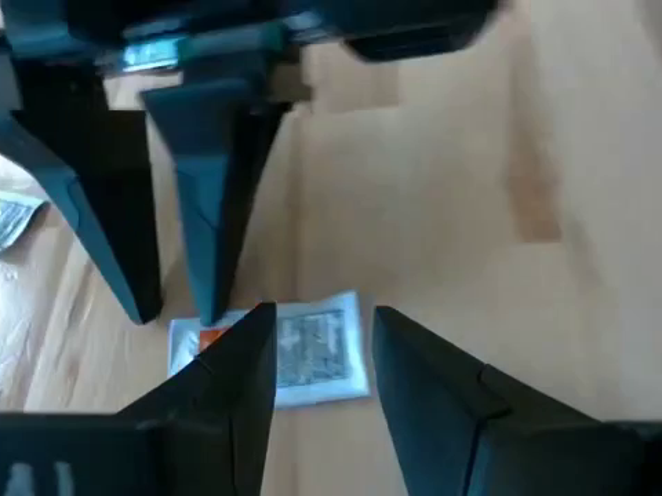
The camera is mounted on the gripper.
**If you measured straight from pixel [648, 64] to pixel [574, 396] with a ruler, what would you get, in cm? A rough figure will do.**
approx. 12 cm

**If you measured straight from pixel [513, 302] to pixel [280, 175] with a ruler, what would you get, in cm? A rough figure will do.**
approx. 9 cm

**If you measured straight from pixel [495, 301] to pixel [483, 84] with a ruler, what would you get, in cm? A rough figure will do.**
approx. 9 cm

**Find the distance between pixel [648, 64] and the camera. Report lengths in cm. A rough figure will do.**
approx. 17 cm

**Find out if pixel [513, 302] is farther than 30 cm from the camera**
no

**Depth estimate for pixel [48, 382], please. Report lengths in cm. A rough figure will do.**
approx. 15 cm

